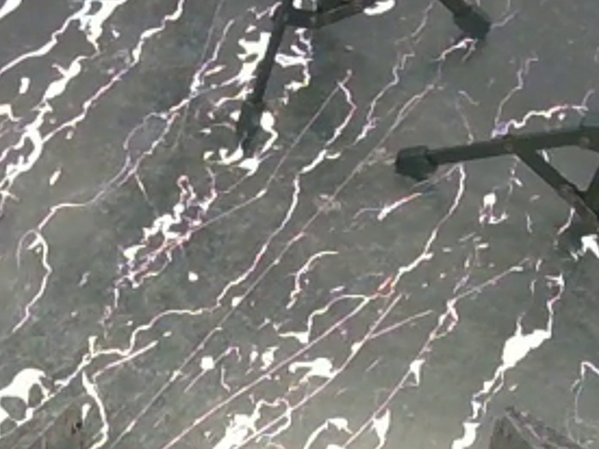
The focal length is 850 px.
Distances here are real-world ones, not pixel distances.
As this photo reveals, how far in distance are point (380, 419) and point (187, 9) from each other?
281 millimetres

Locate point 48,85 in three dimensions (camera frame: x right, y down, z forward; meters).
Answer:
(-0.147, -0.081, 0.509)

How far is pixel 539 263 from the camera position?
0.441 metres

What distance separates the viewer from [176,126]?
491mm

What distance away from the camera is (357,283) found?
17.27 inches

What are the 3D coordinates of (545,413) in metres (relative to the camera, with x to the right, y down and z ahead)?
(0.118, 0.090, 0.401)

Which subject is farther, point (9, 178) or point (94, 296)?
point (9, 178)

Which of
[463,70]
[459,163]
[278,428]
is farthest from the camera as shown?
[463,70]

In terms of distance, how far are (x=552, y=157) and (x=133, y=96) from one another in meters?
0.239

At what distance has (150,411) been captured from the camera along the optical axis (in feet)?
1.337

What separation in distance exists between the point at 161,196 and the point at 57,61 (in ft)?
0.386

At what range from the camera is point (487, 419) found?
0.400 metres

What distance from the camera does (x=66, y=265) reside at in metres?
0.449

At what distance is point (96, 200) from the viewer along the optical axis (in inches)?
18.45

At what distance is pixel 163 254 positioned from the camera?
1.477 ft

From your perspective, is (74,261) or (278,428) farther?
(74,261)

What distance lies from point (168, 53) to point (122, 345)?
0.615 feet

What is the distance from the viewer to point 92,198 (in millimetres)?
470

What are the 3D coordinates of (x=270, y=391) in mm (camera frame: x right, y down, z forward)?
(-14, 82, 411)

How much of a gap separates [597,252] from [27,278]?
0.299m

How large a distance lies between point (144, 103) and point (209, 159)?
0.056 metres

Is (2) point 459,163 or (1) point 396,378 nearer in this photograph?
(1) point 396,378

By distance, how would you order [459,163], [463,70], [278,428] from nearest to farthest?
[278,428], [459,163], [463,70]
